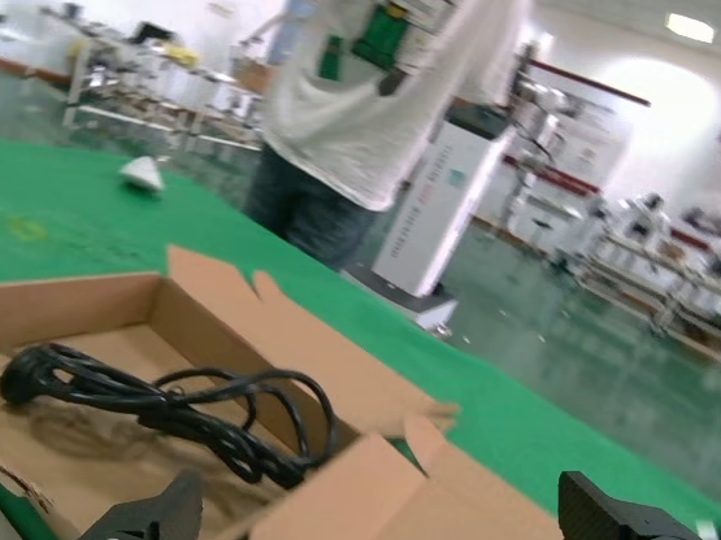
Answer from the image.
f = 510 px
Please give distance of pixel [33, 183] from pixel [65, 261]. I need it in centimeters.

Estimated: 21.1 cm.

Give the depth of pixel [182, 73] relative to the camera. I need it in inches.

Roughly 190.0 in from the viewpoint.

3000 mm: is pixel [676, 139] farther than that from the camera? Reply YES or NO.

YES

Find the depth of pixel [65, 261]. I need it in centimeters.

About 51.4 cm.

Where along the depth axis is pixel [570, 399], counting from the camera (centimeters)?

307.8 cm.

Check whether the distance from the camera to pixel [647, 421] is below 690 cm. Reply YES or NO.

YES

